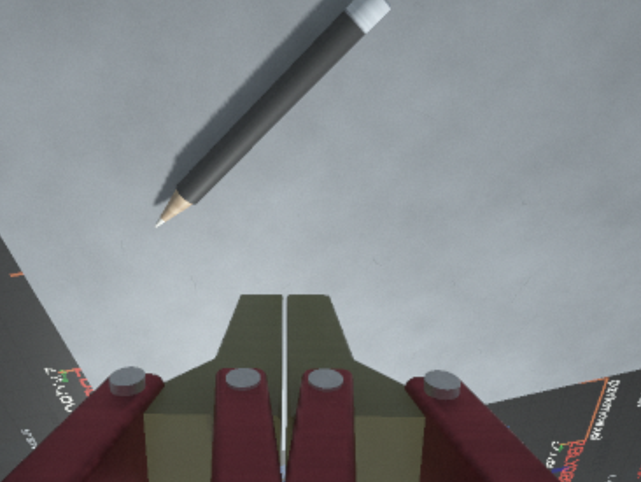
What is the depth value of the marker at <279, 99>? Round it.
approx. 21 centimeters
From the camera's point of view, which is nearer: the spot at <496, 360> or the spot at <158, 325>?
the spot at <158, 325>
Can you measure the spot at <260, 291> to the marker at <279, 99>? Round it.
approx. 11 centimeters
